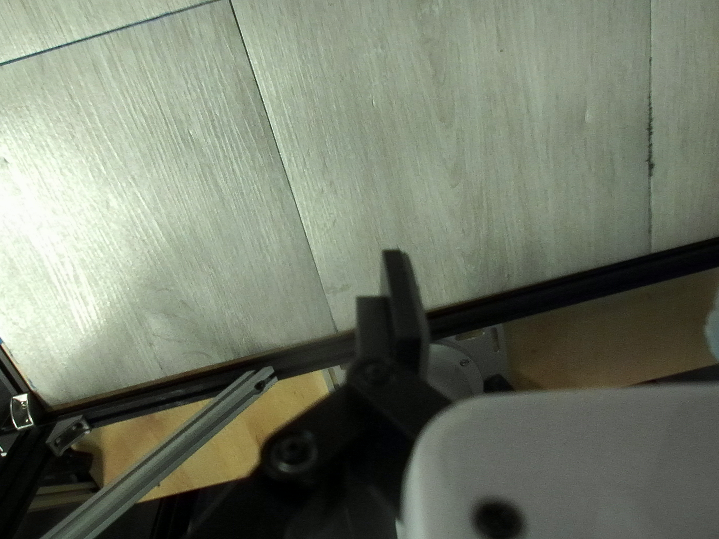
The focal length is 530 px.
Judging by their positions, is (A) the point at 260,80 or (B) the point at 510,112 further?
(B) the point at 510,112

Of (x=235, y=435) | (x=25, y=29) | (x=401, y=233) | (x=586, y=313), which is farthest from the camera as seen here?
(x=235, y=435)

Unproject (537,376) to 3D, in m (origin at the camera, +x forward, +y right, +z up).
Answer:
(0.574, 0.187, -0.112)

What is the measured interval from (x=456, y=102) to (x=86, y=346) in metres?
0.402

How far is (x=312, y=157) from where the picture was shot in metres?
0.443

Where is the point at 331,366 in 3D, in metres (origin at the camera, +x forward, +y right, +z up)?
(0.520, -0.027, -0.094)

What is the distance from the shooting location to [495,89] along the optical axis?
0.431m

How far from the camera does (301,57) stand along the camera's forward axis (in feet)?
1.335

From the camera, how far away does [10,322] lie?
48.6 cm

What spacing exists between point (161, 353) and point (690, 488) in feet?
1.659

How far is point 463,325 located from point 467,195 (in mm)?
127

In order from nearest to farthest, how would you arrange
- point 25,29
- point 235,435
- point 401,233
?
1. point 25,29
2. point 401,233
3. point 235,435

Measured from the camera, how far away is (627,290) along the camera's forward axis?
508 mm

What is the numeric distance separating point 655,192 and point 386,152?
0.245 metres

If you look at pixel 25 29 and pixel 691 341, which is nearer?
pixel 25 29

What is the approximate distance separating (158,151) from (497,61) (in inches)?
10.90

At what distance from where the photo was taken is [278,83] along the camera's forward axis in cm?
41.4

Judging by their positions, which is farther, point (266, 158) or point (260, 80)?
point (266, 158)

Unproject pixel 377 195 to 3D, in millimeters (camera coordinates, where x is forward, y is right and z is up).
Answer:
(463, 15, 64)

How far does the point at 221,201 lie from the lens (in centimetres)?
45.3

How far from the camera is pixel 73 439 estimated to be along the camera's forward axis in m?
0.513

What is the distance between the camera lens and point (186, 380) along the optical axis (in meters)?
0.525

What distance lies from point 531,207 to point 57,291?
43.0 cm
